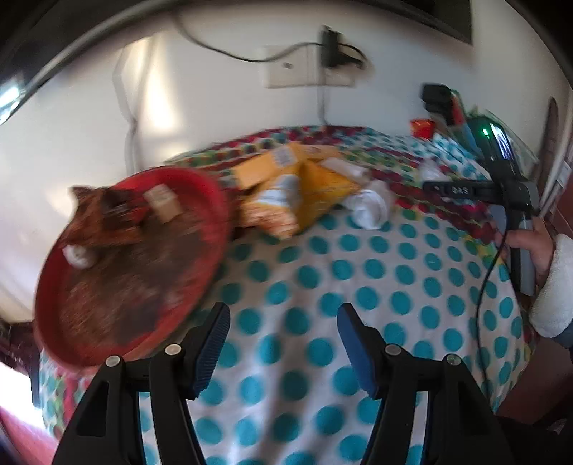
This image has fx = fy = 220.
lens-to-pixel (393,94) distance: 0.355m
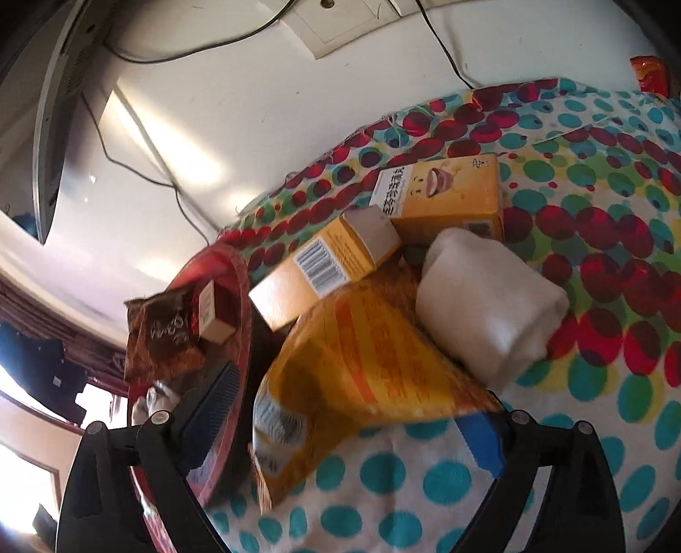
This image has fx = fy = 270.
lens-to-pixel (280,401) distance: 0.088m
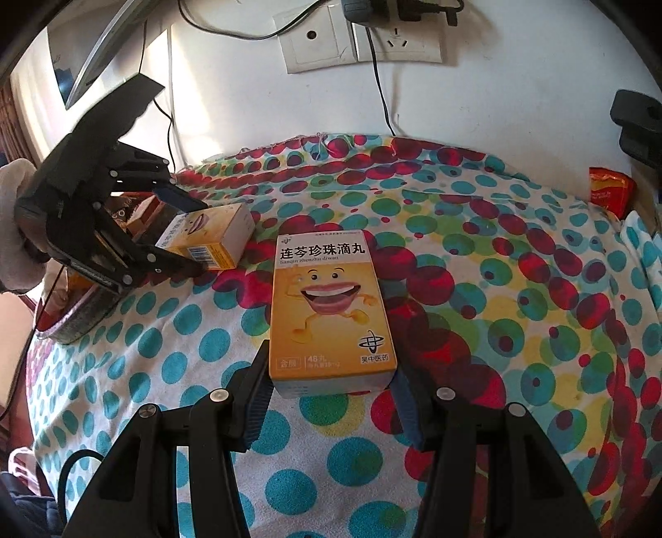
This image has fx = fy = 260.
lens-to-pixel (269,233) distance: 0.210m
